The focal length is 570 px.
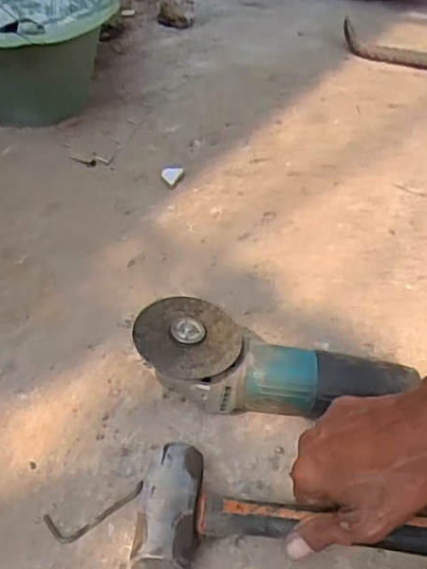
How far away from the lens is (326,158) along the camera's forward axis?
0.854m

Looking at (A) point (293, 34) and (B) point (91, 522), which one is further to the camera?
(A) point (293, 34)

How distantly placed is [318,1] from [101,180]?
0.686m

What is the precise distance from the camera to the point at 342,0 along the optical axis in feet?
3.989

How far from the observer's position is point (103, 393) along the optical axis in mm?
556

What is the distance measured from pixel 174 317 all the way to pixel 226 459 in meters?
0.141

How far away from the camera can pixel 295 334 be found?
24.75 inches

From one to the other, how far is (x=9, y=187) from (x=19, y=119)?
0.134 metres

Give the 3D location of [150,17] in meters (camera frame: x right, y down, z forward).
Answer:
(-0.119, -0.487, 1.108)

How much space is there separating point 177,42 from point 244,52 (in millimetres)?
118

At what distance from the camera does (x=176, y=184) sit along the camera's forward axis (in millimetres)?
780

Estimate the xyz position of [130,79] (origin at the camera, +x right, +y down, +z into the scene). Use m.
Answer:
(-0.138, -0.333, 0.972)

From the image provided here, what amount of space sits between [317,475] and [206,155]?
0.557 meters

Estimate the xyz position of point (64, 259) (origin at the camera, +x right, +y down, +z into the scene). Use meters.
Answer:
(-0.174, -0.029, 0.669)

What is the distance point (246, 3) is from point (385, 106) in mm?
416

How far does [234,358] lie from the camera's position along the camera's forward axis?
497 millimetres

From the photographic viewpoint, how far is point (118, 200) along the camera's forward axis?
2.480 ft

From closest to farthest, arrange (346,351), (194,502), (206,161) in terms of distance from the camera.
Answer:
(194,502) < (346,351) < (206,161)

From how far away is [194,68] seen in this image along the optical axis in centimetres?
99.3

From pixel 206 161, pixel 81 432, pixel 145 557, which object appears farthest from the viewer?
pixel 206 161

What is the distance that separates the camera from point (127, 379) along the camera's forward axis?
567mm

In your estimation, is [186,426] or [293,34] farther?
[293,34]

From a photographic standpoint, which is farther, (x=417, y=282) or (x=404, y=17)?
(x=404, y=17)
